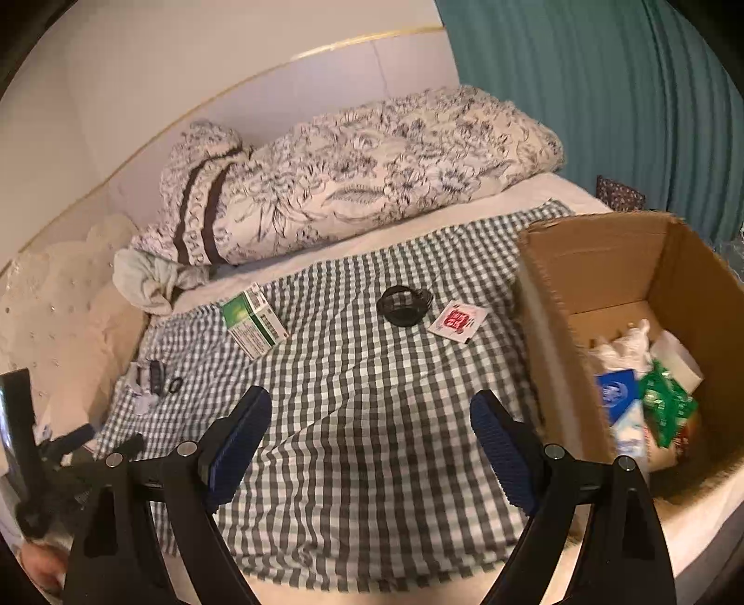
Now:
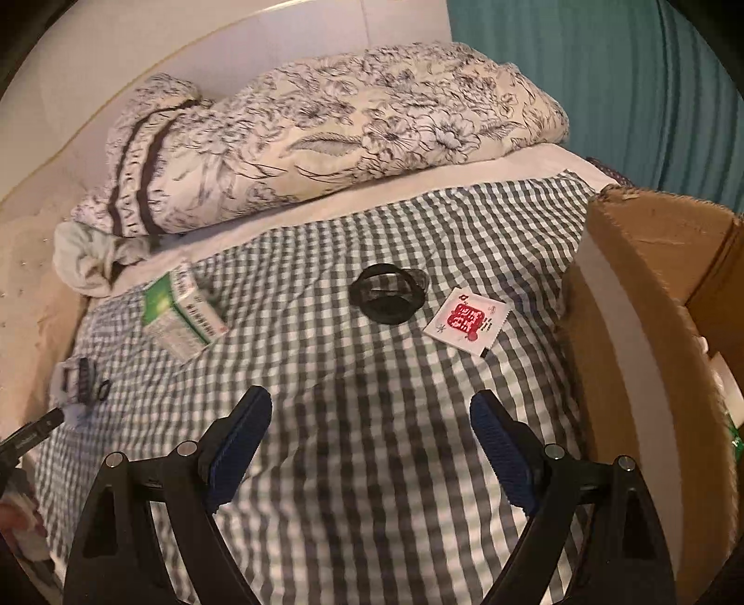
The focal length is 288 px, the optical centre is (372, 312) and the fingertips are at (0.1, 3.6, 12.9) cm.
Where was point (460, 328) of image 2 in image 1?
[452, 326]
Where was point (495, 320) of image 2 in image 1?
[476, 320]
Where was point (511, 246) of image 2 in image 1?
[496, 268]
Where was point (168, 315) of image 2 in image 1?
[245, 322]
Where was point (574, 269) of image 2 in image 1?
[518, 282]
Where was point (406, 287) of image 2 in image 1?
[417, 302]
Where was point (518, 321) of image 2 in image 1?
[494, 320]
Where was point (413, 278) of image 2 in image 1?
[422, 295]
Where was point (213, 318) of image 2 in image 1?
[279, 325]
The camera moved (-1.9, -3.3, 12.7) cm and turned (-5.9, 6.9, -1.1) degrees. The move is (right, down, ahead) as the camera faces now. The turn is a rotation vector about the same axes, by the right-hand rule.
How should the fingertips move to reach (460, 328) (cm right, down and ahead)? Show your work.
In image 1: (452, 326)
Lens distortion: small
Without the rotation = (452, 326) rotated by (5.9, -6.9, 1.1) degrees = (416, 297)
Disparity in x = 416 − 460 = -44 px
Pixels from centre = 416 − 372 = 44 px
Depth = (focal length × move right − pixels from centre × move ahead) / disparity = (288 × (-1.9) − 44 × 12.7) / (-44) = (-547.2 − 558.8) / (-44) = -1106 / (-44) = 25.1 cm
Right of the camera ≈ 8.0 cm
Down from the camera ≈ 1.5 cm
Offset = (right, down, depth) − fingertips = (8.0, 1.5, 25.1) − (0.1, 3.6, 12.9) = (7.9, -2.1, 12.2) cm
Between the fingers? no
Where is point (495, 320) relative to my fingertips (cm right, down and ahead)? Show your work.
In image 1: (476, 320)
Lens distortion: small
Without the rotation = (476, 320) rotated by (5.9, -6.9, 1.1) degrees = (439, 292)
Disparity in x = 439 − 495 = -56 px
Pixels from centre = 439 − 372 = 67 px
Depth = (focal length × move right − pixels from centre × move ahead) / disparity = (288 × (-1.9) − 67 × 12.7) / (-56) = (-547.2 − 850.9) / (-56) = -1398.1 / (-56) = 25.0 cm
Right of the camera ≈ 11.5 cm
Down from the camera ≈ 0.8 cm
Offset = (right, down, depth) − fingertips = (11.5, 0.8, 25.0) − (0.1, 3.6, 12.9) = (11.4, -2.8, 12.1) cm
Between the fingers? no
